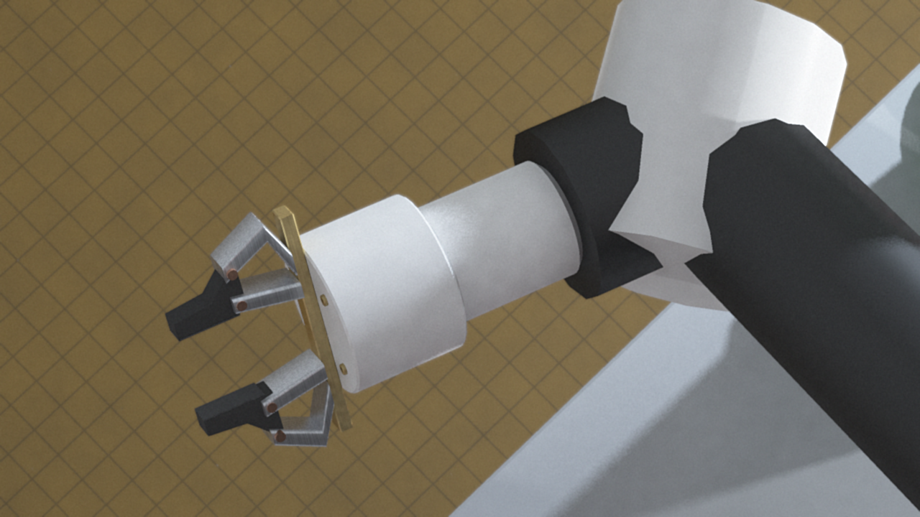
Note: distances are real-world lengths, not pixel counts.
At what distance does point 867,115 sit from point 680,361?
0.551 feet

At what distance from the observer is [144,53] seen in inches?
102.55

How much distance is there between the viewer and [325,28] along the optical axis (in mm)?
2610

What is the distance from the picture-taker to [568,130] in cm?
134.6

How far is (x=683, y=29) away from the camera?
135.1 centimetres

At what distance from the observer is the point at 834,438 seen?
168.2 centimetres

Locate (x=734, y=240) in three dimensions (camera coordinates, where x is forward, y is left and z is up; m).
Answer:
(1.313, -0.111, 0.007)

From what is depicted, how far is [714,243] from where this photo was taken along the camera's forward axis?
1.32 metres

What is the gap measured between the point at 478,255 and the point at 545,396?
1.21 meters

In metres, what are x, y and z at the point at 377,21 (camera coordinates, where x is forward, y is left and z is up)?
(2.611, 0.066, 0.190)

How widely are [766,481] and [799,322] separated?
402 mm

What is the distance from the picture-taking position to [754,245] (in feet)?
4.29

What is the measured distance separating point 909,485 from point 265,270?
135.5cm

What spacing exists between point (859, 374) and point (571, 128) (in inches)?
6.72

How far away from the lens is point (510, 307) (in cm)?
255.3

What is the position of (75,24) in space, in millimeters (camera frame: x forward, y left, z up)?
(2611, 308, 188)

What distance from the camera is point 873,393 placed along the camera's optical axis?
4.114 ft

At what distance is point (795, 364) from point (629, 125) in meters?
0.13
